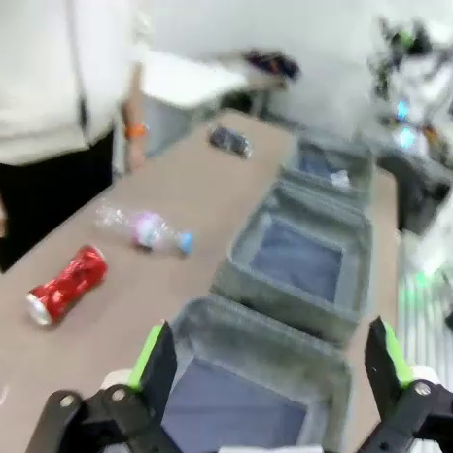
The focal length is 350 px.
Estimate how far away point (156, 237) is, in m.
0.546
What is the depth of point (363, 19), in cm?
291.5
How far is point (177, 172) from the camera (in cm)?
76.4
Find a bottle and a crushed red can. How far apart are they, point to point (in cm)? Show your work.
Bottle: pixel (146, 228), depth ~ 53.8 cm
Crushed red can: pixel (53, 298), depth ~ 39.4 cm
Gap in the image plane ~ 12.4 cm
Depth gap = 53.8 - 39.4 = 14.4 cm
Total distance = sqrt(gap in the image plane**2 + depth gap**2) = sqrt(12.4**2 + 14.4**2) = 19.0 cm
